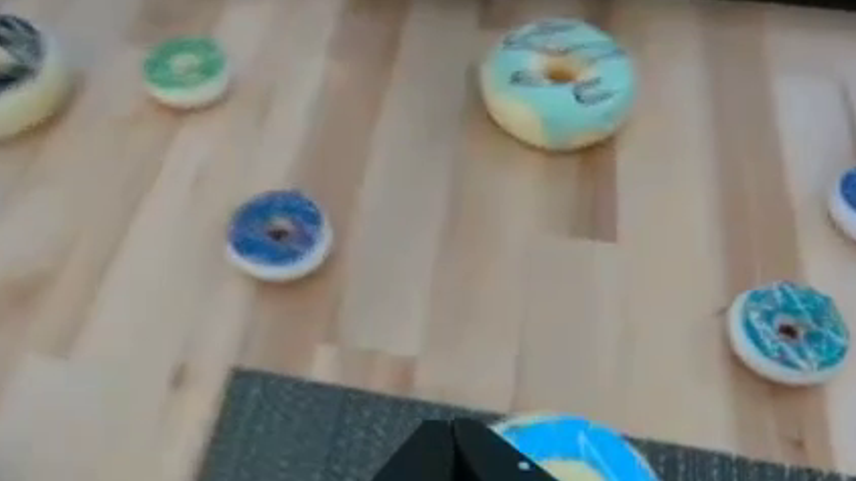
The large teal donut has a width of 8 cm.
In camera coordinates, the large teal donut has a depth of 34 cm.
